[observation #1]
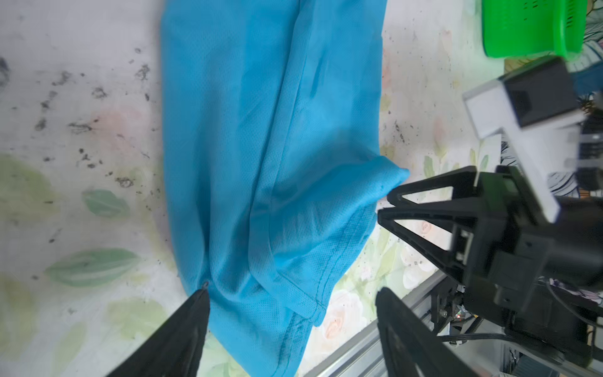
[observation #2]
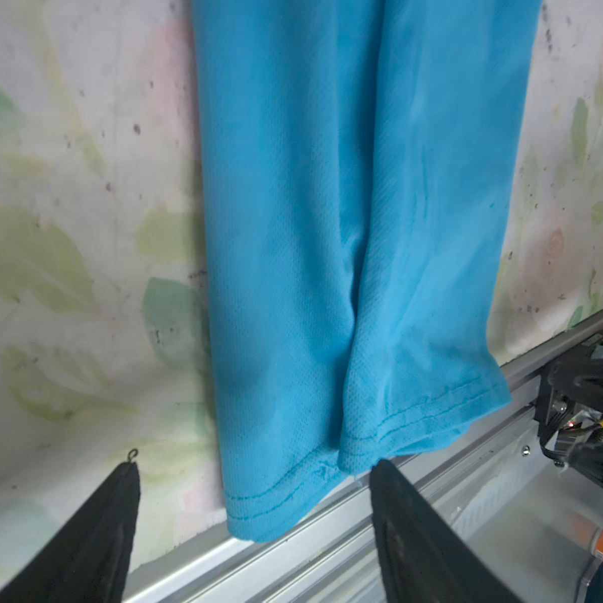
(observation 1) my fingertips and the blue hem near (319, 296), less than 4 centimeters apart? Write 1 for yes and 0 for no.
0
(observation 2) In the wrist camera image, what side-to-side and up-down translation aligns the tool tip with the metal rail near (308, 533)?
Right 2.9 centimeters, down 10.0 centimeters.
